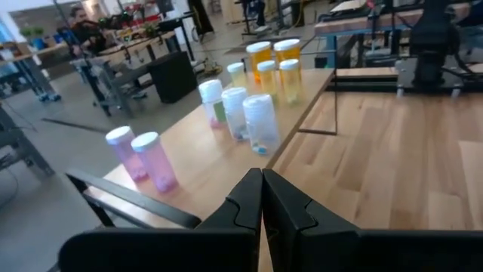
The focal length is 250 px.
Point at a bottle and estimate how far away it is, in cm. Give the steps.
Location: (259, 123)
Edge pixels: (257, 95), (266, 153)
Size in the image = sqrt((266 - 257)^2 + (153 - 95)^2) = 59 px
True size: about 6.7 cm
Depth = focal length * true size / size in the image = 250 * 6.7 / 59 = 28.4 cm
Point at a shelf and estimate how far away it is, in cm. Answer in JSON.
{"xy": [219, 163], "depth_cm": 28.0}
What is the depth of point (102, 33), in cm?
293.5
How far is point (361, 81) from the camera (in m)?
0.680
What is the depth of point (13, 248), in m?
1.607
